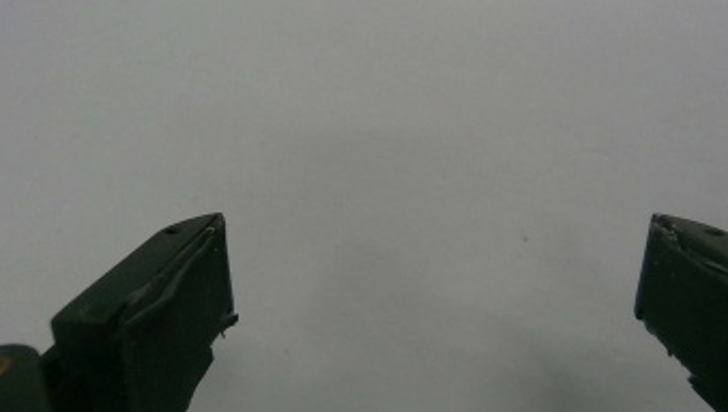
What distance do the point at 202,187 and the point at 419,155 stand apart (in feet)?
0.24

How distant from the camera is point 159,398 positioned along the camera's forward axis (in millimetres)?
68

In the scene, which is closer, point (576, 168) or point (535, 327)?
point (535, 327)

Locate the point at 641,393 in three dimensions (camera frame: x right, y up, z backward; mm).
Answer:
(71, -48, -114)

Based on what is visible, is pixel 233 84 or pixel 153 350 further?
pixel 233 84

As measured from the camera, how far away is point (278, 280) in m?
0.14

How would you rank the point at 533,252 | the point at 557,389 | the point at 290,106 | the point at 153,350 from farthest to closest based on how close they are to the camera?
1. the point at 290,106
2. the point at 533,252
3. the point at 557,389
4. the point at 153,350

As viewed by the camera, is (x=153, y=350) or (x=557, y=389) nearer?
(x=153, y=350)

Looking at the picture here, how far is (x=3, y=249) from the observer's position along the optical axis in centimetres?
14.4

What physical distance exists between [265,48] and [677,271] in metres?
0.17

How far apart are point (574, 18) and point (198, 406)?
198 millimetres

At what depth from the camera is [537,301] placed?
0.13 meters

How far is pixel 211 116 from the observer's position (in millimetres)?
171

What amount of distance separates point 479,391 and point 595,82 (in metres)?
0.12

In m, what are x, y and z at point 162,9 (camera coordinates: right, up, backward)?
(-0.088, 0.086, -0.210)

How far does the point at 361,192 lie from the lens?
151 millimetres

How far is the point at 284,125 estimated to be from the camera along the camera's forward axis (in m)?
0.17

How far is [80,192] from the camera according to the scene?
0.15m

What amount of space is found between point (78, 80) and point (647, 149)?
0.692ft

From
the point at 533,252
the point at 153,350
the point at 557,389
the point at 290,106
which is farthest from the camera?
the point at 290,106

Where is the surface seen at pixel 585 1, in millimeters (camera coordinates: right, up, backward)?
(97, 90, -199)

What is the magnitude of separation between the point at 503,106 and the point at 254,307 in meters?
0.11

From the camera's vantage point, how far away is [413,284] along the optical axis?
0.13 metres
